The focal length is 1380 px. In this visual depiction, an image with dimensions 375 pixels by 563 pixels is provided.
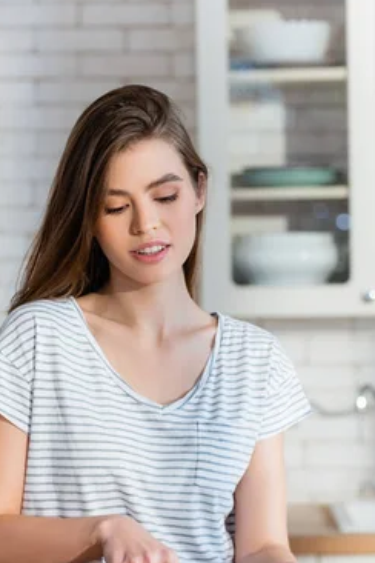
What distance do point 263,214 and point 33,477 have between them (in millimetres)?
1717

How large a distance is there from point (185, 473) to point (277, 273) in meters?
1.64

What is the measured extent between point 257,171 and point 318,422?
31.7 inches

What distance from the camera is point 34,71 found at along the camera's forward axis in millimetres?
3957

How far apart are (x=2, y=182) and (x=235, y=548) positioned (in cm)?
210

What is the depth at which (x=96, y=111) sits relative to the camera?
2.10 m

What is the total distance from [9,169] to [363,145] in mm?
1031

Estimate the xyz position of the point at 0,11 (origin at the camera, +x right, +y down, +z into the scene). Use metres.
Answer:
(-0.54, -0.78, 3.96)

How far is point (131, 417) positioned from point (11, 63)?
6.98 ft

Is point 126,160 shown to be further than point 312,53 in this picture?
No

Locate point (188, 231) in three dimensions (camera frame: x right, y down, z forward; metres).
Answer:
(0.00, -0.08, 2.08)

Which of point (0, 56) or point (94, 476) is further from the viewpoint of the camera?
point (0, 56)

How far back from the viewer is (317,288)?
11.8ft

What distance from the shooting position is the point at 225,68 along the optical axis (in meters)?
3.59

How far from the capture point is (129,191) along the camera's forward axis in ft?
6.71

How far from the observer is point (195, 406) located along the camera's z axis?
6.79 feet

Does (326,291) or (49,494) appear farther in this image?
(326,291)

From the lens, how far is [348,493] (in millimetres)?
3975

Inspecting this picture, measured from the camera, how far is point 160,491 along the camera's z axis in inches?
79.5

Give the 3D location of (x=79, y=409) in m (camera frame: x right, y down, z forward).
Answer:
(-0.16, 0.19, 2.03)

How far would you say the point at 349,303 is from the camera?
360 cm
